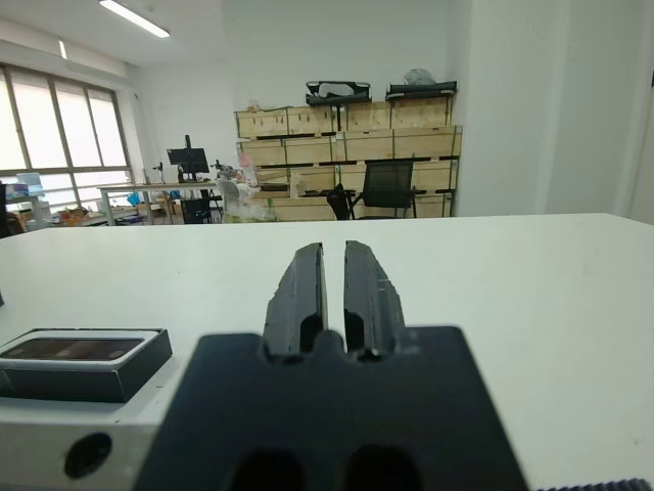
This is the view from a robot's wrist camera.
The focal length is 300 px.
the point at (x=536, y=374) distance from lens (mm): 178
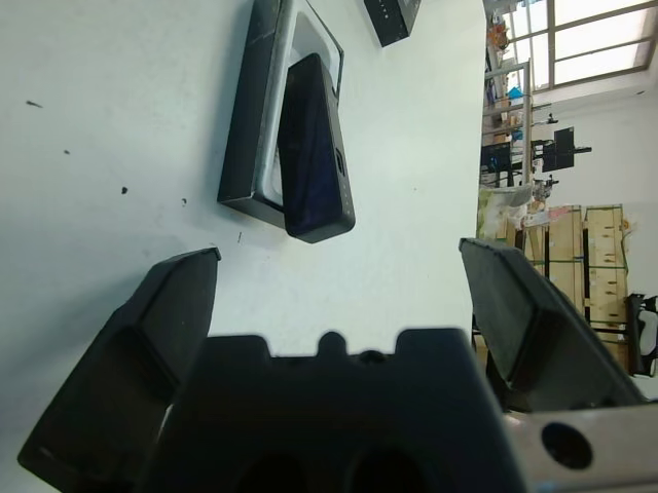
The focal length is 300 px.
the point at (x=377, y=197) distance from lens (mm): 260
